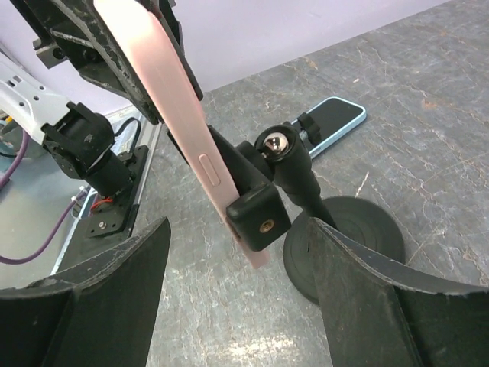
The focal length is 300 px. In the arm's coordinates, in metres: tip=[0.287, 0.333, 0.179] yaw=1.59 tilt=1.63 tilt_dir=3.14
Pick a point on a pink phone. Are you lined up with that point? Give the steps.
Pink phone: at (179, 127)
Spot straight below the gripper: (239, 225)
Offset right in the picture ≈ 0.002 m
Offset up in the picture ≈ -0.007 m (measured in the arm's xy plane; from this camera angle, the point appears above the landing spot)
Picture right, in the arm's axes = (cos(yaw), sin(yaw)) = (cos(1.59), sin(1.59)) = (-0.019, 1.000)
Picture up, in the arm's axes = (-sin(yaw), cos(yaw)) = (-1.000, -0.019)
Move = offset right × picture right + offset up × picture up = 0.002 × (-0.019, 1.000) + (-0.007) × (-1.000, -0.019) = (0.007, 0.002) m
Goal = tip + move = (0.287, 0.333) + (0.007, 0.002) = (0.294, 0.335) m
Length of the move = √(0.007² + 0.002²) = 0.007 m
Lined up (within 0.02 m)? 0.007 < 0.02, so yes
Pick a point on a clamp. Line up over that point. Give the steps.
Clamp: at (260, 216)
Spot straight below the gripper: (239, 225)
Offset right in the picture ≈ 0.015 m
Offset up in the picture ≈ -0.008 m (measured in the arm's xy plane; from this camera angle, the point appears above the landing spot)
Picture right, in the arm's axes = (cos(yaw), sin(yaw)) = (cos(1.59), sin(1.59)) = (-0.019, 1.000)
Picture up, in the arm's axes = (-sin(yaw), cos(yaw)) = (-1.000, -0.019)
Move = offset right × picture right + offset up × picture up = 0.015 × (-0.019, 1.000) + (-0.008) × (-1.000, -0.019) = (0.008, 0.015) m
Goal = tip + move = (0.287, 0.333) + (0.008, 0.015) = (0.295, 0.348) m
Length of the move = √(0.008² + 0.015²) = 0.017 m
Lined up already (within 0.02 m)? 0.017 < 0.02, so yes
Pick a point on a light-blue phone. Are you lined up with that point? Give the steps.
Light-blue phone: at (334, 121)
Spot straight below the gripper: (239, 225)
Offset right in the picture ≈ 0.086 m
Offset up in the picture ≈ 0.261 m
Picture right, in the arm's axes = (cos(yaw), sin(yaw)) = (cos(1.59), sin(1.59)) = (-0.019, 1.000)
Picture up, in the arm's axes = (-sin(yaw), cos(yaw)) = (-1.000, -0.019)
Move = offset right × picture right + offset up × picture up = 0.086 × (-0.019, 1.000) + 0.261 × (-1.000, -0.019) = (-0.263, 0.081) m
Goal = tip + move = (0.287, 0.333) + (-0.263, 0.081) = (0.024, 0.414) m
Length of the move = √((-0.263)² + 0.081²) = 0.275 m
Lined up (within 0.02 m)? 0.275 ≥ 0.02, so no
